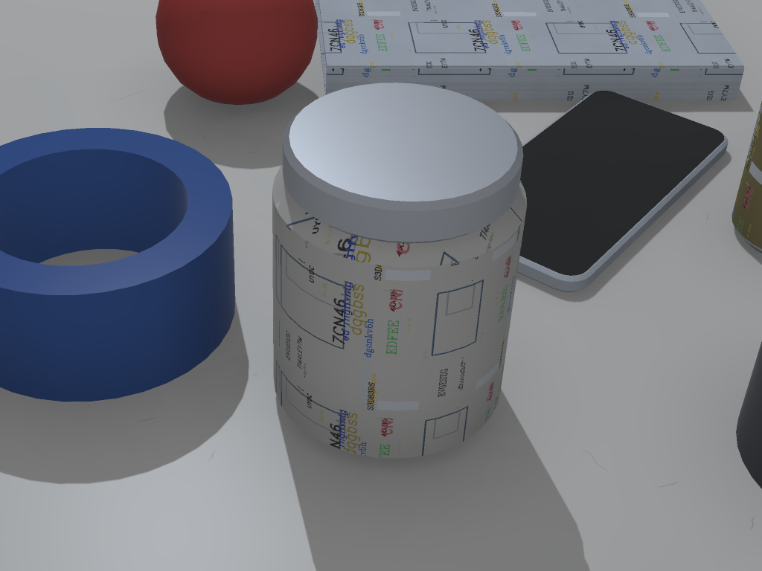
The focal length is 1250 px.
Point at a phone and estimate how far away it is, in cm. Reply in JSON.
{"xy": [604, 184], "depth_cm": 55.8}
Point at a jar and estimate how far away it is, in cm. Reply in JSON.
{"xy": [394, 267], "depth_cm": 37.1}
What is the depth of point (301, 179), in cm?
37.5
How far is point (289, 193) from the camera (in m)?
0.386
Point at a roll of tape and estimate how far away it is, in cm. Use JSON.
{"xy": [123, 300], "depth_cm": 42.1}
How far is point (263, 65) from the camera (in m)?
0.576
